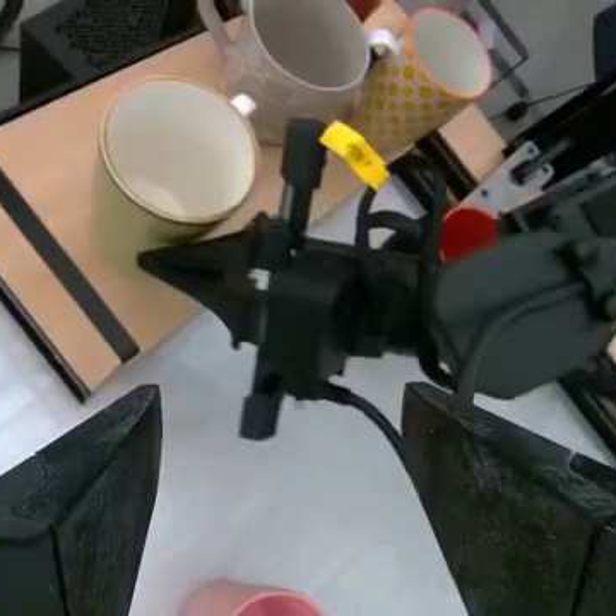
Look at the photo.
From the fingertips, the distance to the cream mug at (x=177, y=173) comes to 0.246m.
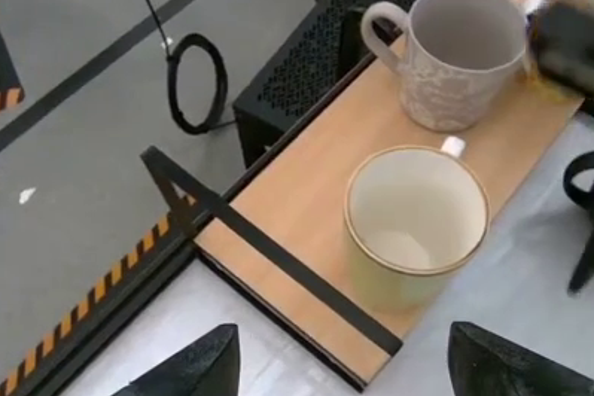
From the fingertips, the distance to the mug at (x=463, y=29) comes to 0.417m.
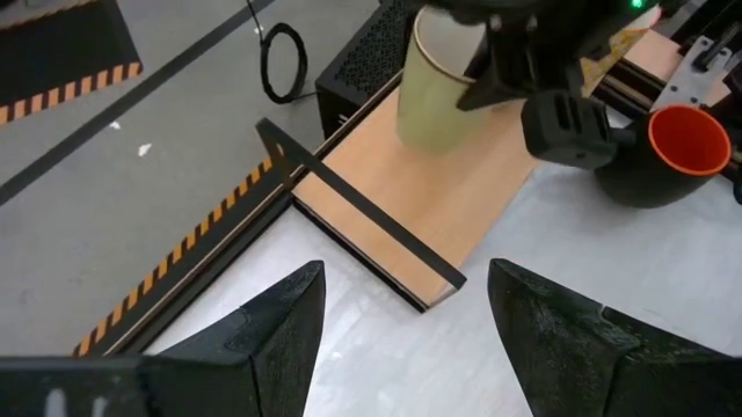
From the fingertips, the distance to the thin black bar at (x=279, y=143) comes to 0.221m.
